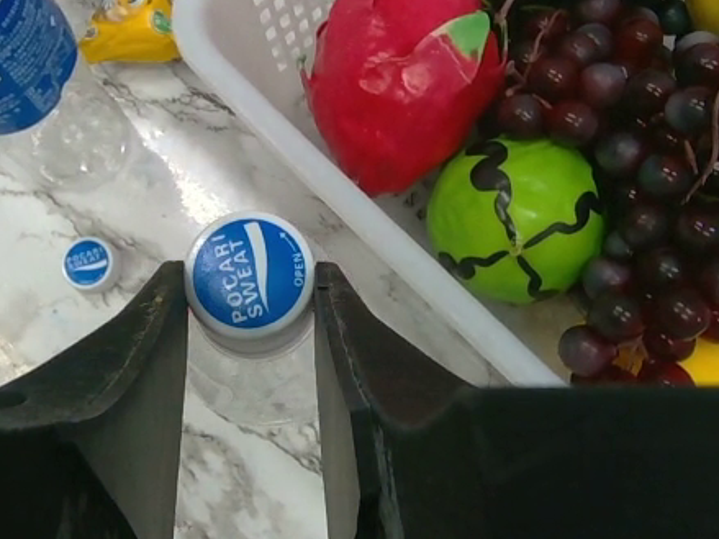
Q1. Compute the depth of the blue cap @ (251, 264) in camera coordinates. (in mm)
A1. About 136 mm.

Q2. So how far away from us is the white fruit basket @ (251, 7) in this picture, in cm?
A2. Somewhere near 31.3 cm.

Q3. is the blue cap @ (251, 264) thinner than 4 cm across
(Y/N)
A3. Y

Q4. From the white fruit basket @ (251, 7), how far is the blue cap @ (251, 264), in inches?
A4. About 8.1 in, straight-line.

